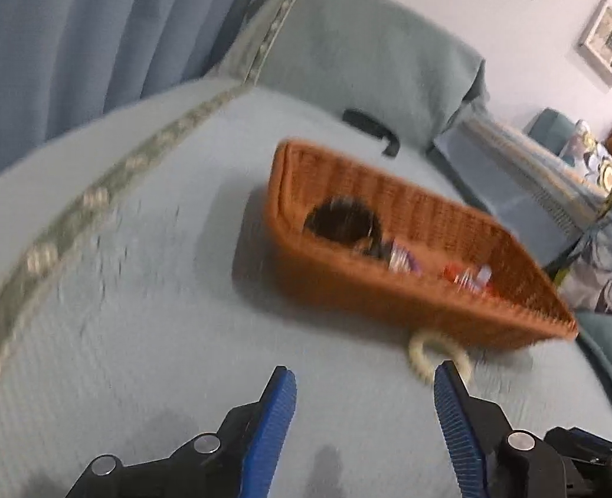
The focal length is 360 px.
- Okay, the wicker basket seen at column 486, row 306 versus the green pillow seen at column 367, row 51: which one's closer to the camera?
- Looks like the wicker basket.
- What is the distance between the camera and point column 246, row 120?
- About 61.1cm from the camera.
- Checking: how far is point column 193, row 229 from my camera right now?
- Depth: 28.2cm.
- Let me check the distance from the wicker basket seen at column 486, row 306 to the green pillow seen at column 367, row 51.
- It's about 107.1cm.
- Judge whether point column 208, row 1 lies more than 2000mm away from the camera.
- nope
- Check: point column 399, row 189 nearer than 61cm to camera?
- yep
